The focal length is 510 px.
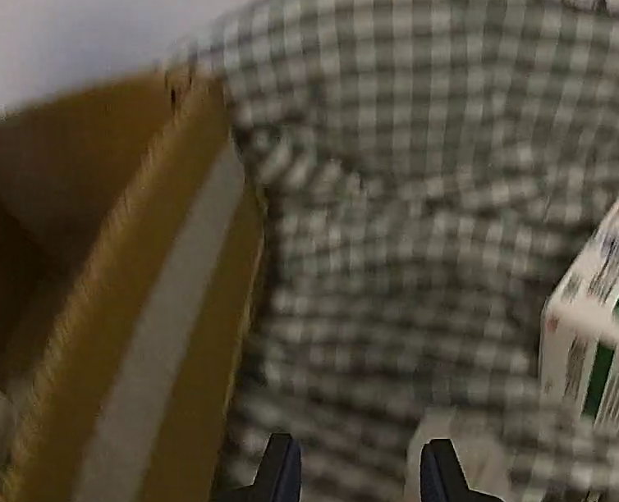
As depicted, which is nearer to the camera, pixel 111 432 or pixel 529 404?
pixel 111 432

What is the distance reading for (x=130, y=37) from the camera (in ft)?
1.335

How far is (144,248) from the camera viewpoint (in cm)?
17.8

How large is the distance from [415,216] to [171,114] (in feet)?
0.554

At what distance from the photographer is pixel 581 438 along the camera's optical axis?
207mm

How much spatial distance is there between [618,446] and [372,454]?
0.123 metres

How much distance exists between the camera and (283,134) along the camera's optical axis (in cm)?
31.6

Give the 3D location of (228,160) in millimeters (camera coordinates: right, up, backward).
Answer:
(-42, 48, -261)

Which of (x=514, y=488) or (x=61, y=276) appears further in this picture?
(x=61, y=276)

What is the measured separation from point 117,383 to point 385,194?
23.1cm

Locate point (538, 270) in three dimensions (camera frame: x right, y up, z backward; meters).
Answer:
(0.141, -0.009, -0.291)

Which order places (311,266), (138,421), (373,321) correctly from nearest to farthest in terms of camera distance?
1. (138,421)
2. (373,321)
3. (311,266)

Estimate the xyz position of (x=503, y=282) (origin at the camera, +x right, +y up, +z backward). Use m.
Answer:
(0.118, -0.018, -0.293)

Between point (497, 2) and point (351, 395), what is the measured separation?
0.730 ft

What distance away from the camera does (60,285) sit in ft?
1.211

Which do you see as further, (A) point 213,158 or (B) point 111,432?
(A) point 213,158

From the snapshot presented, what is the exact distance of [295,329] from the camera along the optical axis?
0.310 m

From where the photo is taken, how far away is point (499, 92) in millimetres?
263

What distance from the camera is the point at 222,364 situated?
231mm

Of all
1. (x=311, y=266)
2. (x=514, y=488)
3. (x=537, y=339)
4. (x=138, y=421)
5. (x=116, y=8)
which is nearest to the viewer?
(x=138, y=421)

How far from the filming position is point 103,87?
26.5 cm

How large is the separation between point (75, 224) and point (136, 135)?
0.101 m

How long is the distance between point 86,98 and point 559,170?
0.290 meters
